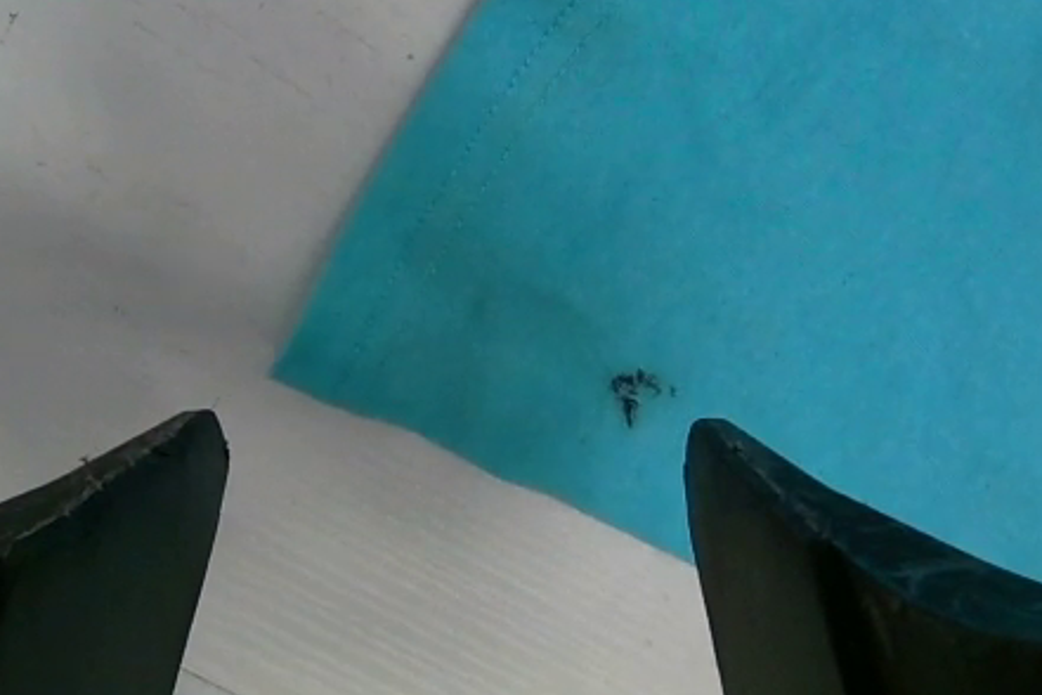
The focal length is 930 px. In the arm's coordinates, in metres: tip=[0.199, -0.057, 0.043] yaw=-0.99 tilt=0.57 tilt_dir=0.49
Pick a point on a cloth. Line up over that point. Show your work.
Cloth: pixel (839, 140)
Where the gripper would land: (446, 363)
Gap right in the image: about 0.073 m
Gap up in the image: about 0.043 m
Image right, in the arm's axes = (cos(yaw), sin(yaw)) = (cos(-0.99), sin(-0.99)) = (0.549, -0.836)
Image up, in the arm's axes = (-sin(yaw), cos(yaw)) = (0.836, 0.549)
Move = gap right * image right + gap up * image up = 0.073 * (0.549, -0.836) + 0.043 * (0.836, 0.549) = (0.076, -0.037) m
New position = tip + move = (0.199, -0.057) + (0.076, -0.037) = (0.275, -0.094) m
Distance to move = sqrt(0.076^2 + (-0.037)^2) = 0.085 m
Lined up before moving (within 0.02 m)? 0.085 >= 0.02, so no
